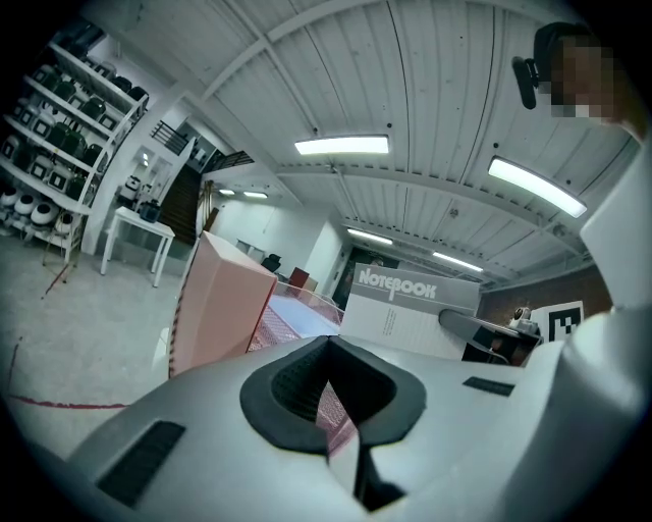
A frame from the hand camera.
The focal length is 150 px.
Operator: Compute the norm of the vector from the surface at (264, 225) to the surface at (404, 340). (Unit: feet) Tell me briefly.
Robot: ~15.0 feet
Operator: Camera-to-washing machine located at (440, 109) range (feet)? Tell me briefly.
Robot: I don't see any washing machine in this image.
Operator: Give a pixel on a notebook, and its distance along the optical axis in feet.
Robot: (408, 307), 0.7 feet
